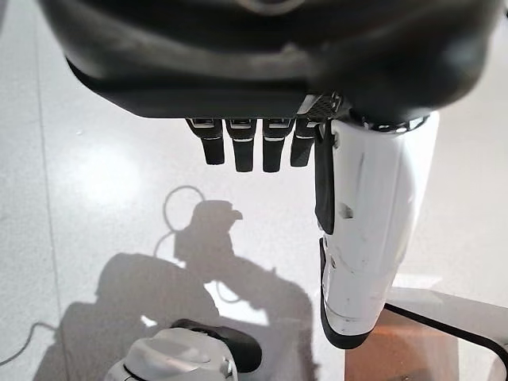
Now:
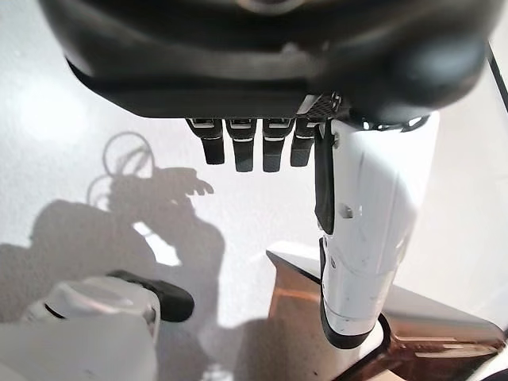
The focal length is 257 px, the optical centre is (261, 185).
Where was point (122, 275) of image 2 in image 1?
[187, 325]
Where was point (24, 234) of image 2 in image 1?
[93, 291]
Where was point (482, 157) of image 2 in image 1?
out of view
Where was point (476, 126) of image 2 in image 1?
out of view
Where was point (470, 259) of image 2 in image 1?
out of view
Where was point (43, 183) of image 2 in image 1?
[108, 241]
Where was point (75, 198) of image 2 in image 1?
[137, 251]
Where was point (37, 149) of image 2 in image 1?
[101, 210]
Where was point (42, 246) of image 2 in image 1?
[110, 302]
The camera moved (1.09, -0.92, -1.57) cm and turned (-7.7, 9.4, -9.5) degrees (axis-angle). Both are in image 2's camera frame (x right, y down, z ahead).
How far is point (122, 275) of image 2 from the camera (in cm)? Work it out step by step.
Same point in image 1: (187, 325)
Lens distortion: small
Corrected for the turn = (187, 325) rotated by (7.7, -9.4, 9.5) degrees = (125, 274)
Disparity in x = 125 - 122 = 3 px, too small to triangulate
Depth ≈ 51.9 cm
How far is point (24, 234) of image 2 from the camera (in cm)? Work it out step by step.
Same point in image 1: (93, 291)
Lens distortion: small
Corrected for the turn = (93, 291) rotated by (7.7, -9.4, 9.5) degrees = (19, 229)
Disparity in x = 19 - 24 = -5 px, too small to triangulate
Depth ≈ 45.9 cm
